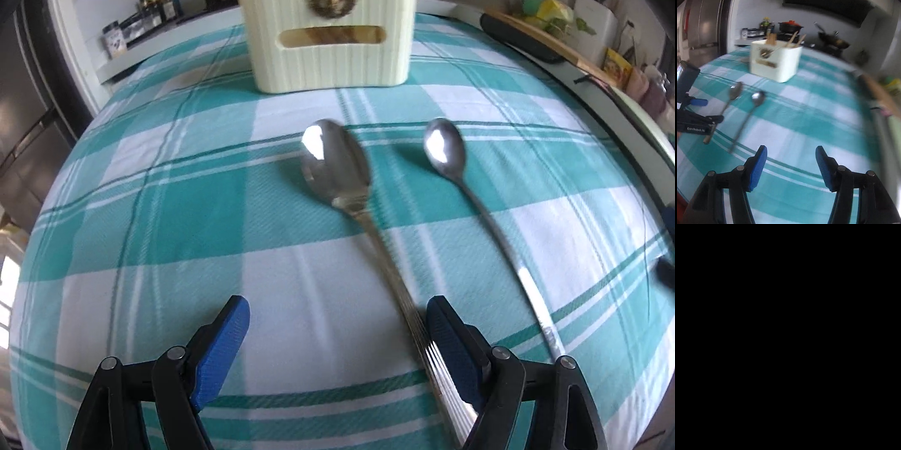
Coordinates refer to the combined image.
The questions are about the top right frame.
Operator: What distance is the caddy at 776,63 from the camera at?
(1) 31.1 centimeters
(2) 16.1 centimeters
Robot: (1) 31.1 centimeters
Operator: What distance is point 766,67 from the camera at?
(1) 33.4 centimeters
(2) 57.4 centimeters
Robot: (1) 33.4 centimeters
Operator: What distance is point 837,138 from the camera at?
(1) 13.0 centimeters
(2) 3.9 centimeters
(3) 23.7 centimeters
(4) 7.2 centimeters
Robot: (3) 23.7 centimeters
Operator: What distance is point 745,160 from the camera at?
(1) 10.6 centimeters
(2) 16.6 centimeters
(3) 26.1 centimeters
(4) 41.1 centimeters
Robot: (2) 16.6 centimeters
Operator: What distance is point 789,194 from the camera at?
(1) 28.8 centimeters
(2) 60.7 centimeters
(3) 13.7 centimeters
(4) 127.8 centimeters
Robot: (3) 13.7 centimeters
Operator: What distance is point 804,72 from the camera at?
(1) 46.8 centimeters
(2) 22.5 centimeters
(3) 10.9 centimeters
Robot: (1) 46.8 centimeters
